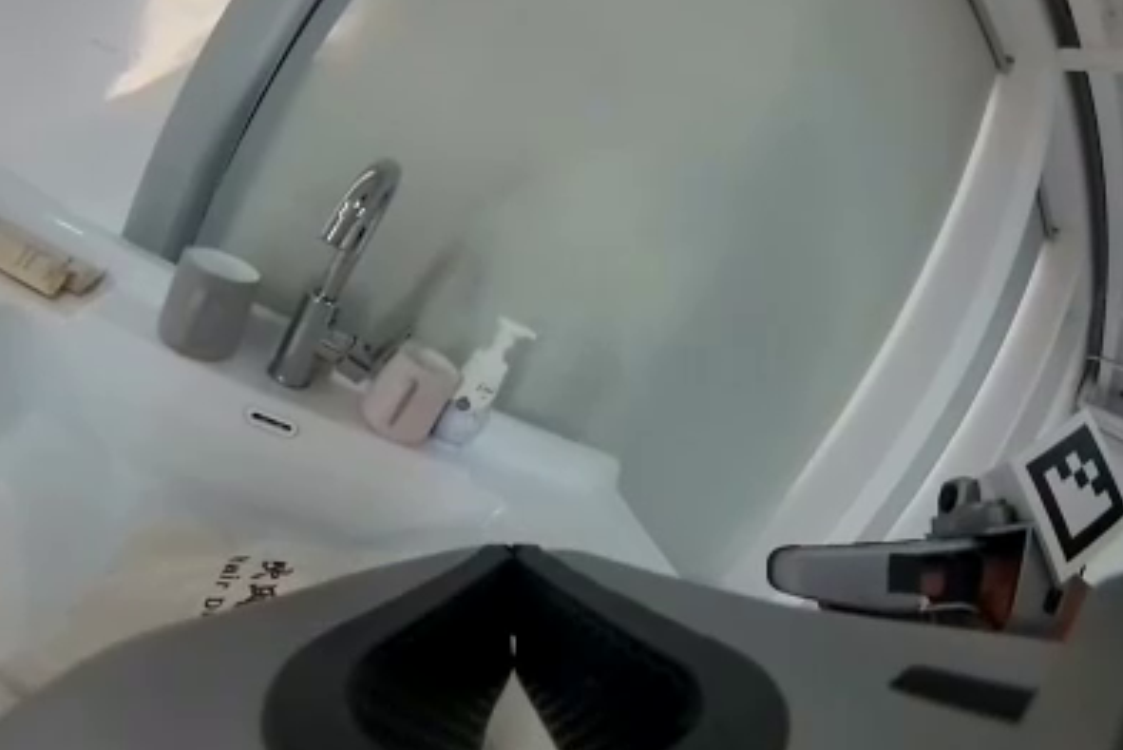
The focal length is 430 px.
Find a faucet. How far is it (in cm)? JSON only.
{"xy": [300, 340], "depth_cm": 42.7}
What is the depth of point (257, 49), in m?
0.455
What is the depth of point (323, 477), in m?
0.429
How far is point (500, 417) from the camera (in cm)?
60.0
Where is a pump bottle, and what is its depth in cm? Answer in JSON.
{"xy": [491, 369], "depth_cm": 50.5}
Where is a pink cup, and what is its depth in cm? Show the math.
Pixel: (411, 394)
Edge pixels: (377, 374), (442, 415)
Apparent size = sqrt((442 - 377)**2 + (415 - 374)**2) = 77 px
True size ~ 8.5 cm
Depth = focal length * true size / apparent size = 430 * 8.5 / 77 = 47.5 cm
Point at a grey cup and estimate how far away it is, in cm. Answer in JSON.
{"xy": [209, 300], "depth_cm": 35.4}
